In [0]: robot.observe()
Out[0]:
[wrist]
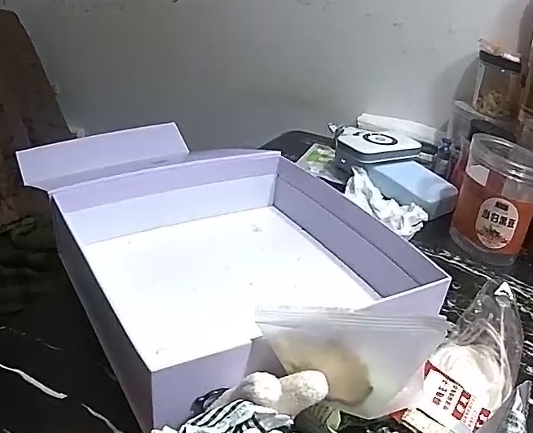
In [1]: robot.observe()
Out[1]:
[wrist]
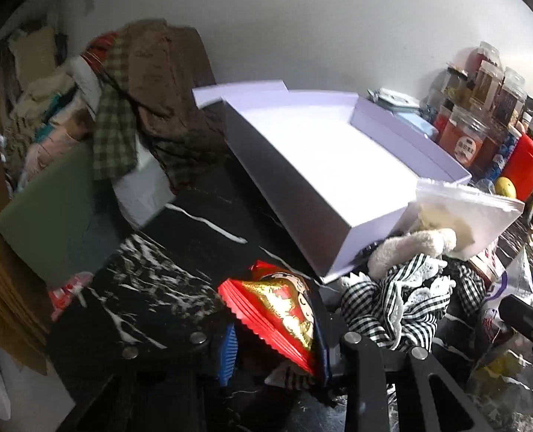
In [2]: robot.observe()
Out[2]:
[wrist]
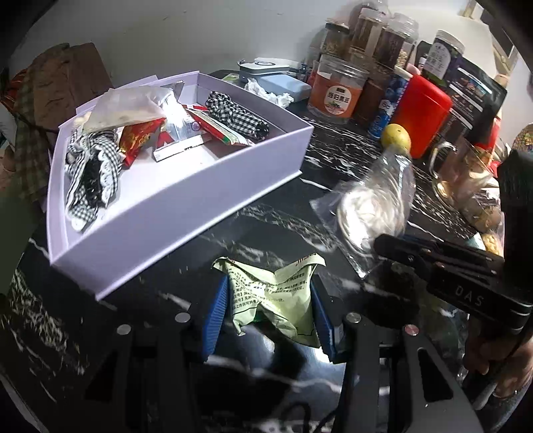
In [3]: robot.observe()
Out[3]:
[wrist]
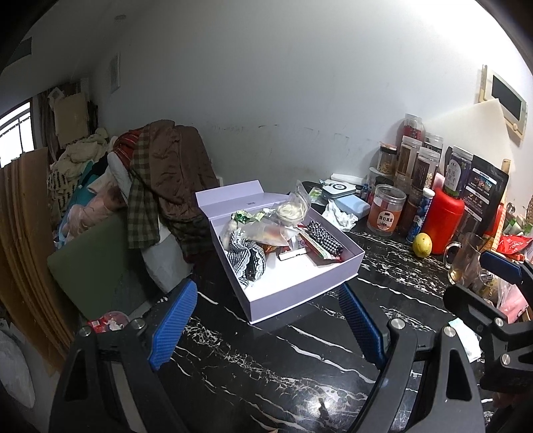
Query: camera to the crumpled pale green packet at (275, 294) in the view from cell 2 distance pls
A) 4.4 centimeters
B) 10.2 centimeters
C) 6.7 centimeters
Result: B
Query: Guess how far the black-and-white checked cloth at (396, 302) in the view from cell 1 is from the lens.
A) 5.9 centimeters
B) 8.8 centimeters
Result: B
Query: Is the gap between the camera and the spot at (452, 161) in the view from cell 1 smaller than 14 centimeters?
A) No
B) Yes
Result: A
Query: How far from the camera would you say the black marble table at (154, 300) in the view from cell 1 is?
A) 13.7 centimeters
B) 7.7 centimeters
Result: A
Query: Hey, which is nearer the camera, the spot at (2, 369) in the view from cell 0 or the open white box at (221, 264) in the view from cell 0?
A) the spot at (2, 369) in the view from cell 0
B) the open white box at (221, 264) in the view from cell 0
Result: A
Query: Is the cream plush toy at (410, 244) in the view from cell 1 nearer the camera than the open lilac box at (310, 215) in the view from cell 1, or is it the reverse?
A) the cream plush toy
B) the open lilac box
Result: A
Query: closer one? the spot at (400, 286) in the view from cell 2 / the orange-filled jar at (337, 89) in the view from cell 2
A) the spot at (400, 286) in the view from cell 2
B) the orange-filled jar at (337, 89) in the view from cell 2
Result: A
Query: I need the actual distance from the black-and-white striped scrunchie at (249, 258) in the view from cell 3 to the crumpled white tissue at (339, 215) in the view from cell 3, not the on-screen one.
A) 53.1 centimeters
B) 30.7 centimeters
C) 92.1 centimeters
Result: B
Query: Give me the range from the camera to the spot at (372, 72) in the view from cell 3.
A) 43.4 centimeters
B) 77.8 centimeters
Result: A
